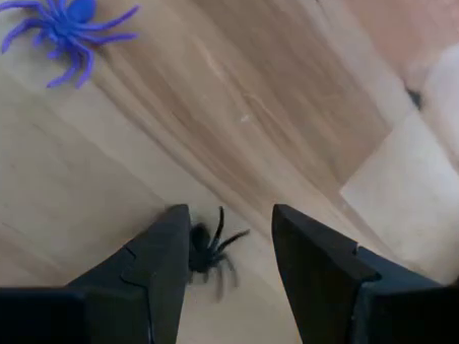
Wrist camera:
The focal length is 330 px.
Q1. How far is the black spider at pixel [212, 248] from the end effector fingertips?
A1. The fingertips are 1.7 centimetres from the black spider at pixel [212, 248].

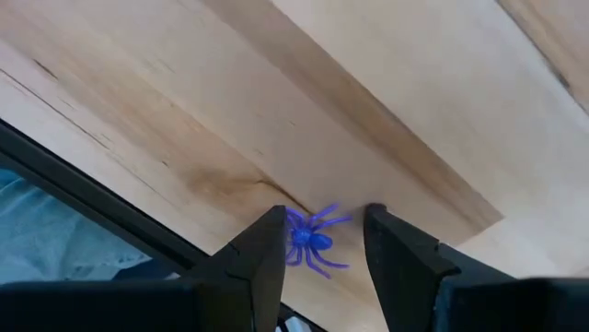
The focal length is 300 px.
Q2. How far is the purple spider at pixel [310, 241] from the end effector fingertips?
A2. The fingertips are 1.3 centimetres from the purple spider at pixel [310, 241].

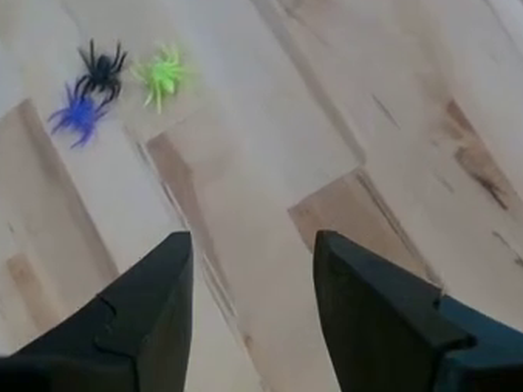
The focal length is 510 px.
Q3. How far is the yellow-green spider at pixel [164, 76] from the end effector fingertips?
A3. The fingertips are 15.9 centimetres from the yellow-green spider at pixel [164, 76].

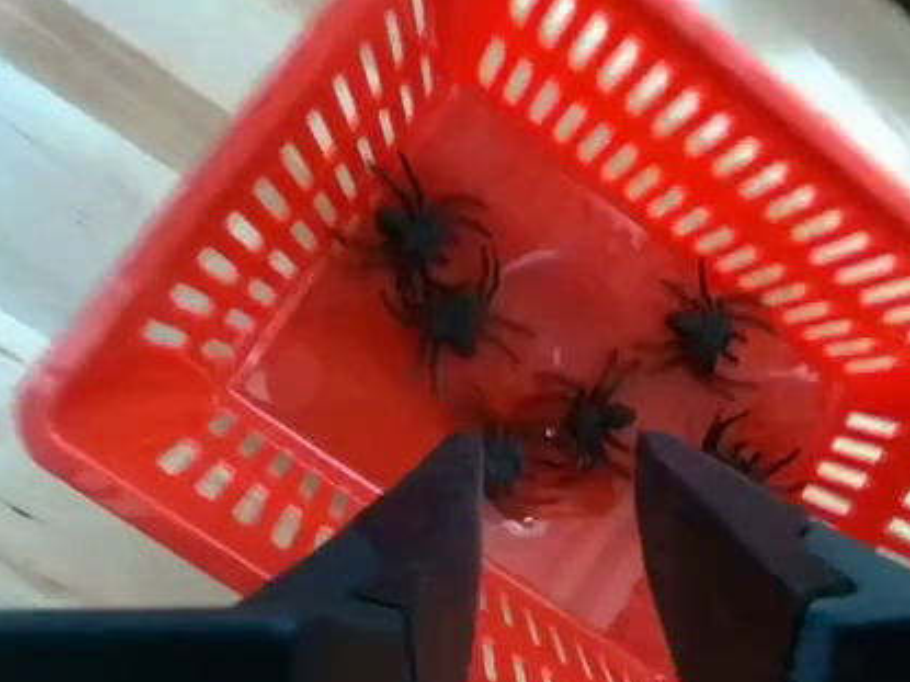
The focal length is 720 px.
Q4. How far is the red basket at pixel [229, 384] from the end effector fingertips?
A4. The fingertips are 8.0 centimetres from the red basket at pixel [229, 384].

